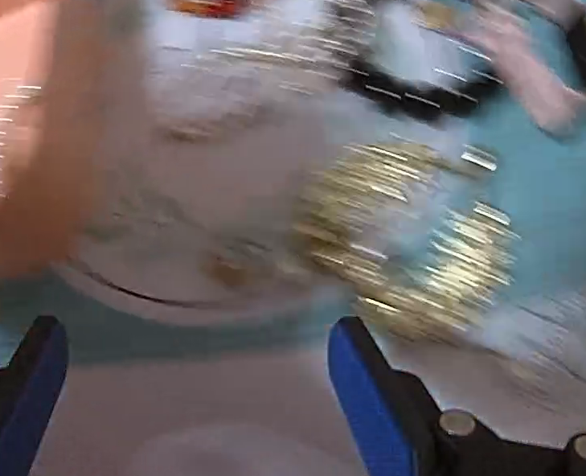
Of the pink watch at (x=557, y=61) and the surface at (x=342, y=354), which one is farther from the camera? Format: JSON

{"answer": "pink watch at (x=557, y=61)"}

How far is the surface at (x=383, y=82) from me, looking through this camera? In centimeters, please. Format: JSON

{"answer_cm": 17.9}

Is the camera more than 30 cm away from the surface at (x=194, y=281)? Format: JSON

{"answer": false}

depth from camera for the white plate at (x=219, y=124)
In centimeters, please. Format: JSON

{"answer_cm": 19.2}

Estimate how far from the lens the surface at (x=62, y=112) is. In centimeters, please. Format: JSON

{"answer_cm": 16.8}

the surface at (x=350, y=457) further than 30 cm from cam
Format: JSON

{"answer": false}

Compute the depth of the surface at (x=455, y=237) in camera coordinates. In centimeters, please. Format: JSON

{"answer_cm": 16.4}

